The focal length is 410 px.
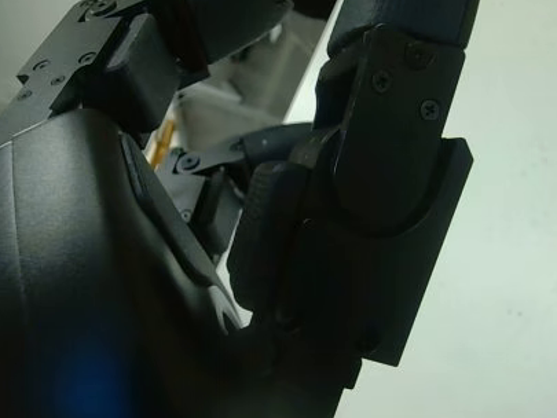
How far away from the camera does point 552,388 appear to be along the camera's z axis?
0.449 ft

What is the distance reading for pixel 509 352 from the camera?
0.154 meters

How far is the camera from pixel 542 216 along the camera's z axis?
0.157 meters

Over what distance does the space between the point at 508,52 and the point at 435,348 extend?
0.455 feet

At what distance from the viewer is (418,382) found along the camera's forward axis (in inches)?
7.58

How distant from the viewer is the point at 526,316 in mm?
152

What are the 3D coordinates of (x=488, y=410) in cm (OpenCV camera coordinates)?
(7.8, 7.5, 15.6)

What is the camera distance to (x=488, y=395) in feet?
0.517

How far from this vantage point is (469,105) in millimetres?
211

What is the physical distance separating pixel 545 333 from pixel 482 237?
48 millimetres

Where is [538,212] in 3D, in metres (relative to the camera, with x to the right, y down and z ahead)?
(0.097, 0.001, 0.159)

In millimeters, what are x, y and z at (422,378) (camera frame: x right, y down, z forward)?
(66, 78, 191)

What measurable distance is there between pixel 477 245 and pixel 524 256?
0.078ft

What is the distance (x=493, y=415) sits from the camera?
0.504 feet

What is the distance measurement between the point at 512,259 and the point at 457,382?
0.183ft

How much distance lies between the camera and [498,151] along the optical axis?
184 mm
